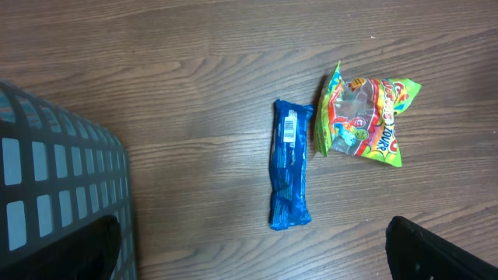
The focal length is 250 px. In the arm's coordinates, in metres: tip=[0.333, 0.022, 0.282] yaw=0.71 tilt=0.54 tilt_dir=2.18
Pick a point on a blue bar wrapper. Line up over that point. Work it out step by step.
Blue bar wrapper: pixel (289, 214)
Where the gripper would land: (237, 178)
Offset right in the image: about 0.076 m
Offset up in the image: about -0.050 m
Image right, in the arm's axes = (cos(yaw), sin(yaw)) = (cos(0.71), sin(0.71)) = (0.758, 0.652)
Image up, in the arm's axes = (-sin(yaw), cos(yaw)) = (-0.652, 0.758)
Move = offset right * image right + offset up * image up = 0.076 * (0.758, 0.652) + (-0.050) * (-0.652, 0.758) = (0.090, 0.012) m
Target = tip + move = (0.333, 0.022) + (0.090, 0.012) = (0.423, 0.034) m
Length of the move = sqrt(0.090^2 + 0.012^2) = 0.091 m
Lined up already (within 0.02 m)? 0.091 >= 0.02, so no
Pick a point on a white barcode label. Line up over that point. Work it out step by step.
White barcode label: pixel (289, 120)
Where the gripper would land: (237, 178)
Offset right in the image: about 0.074 m
Offset up in the image: about 0.086 m
Image right, in the arm's axes = (cos(yaw), sin(yaw)) = (cos(0.71), sin(0.71)) = (0.758, 0.652)
Image up, in the arm's axes = (-sin(yaw), cos(yaw)) = (-0.652, 0.758)
Move = offset right * image right + offset up * image up = 0.074 * (0.758, 0.652) + 0.086 * (-0.652, 0.758) = (0.000, 0.113) m
Target = tip + move = (0.333, 0.022) + (0.000, 0.113) = (0.333, 0.135) m
Length of the move = sqrt(0.000^2 + 0.113^2) = 0.113 m
Lined up already (within 0.02 m)? 0.113 >= 0.02, so no
